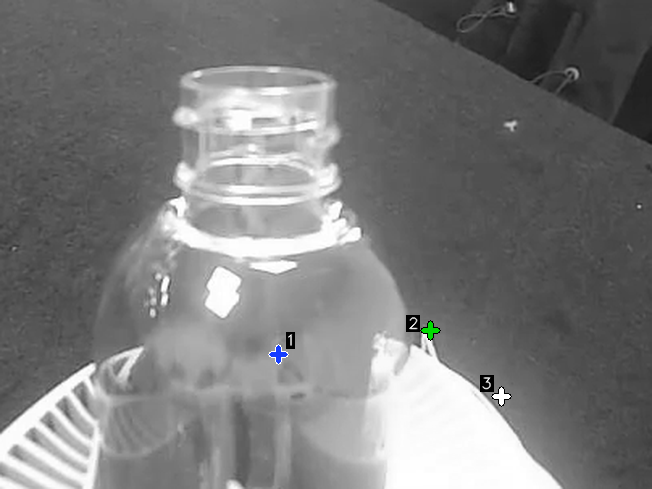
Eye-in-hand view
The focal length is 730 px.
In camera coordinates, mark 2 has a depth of 28.7 centimetres.
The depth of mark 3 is 27.5 centimetres.
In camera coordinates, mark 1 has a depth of 8.7 centimetres.
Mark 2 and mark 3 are 3.4 centimetres apart.
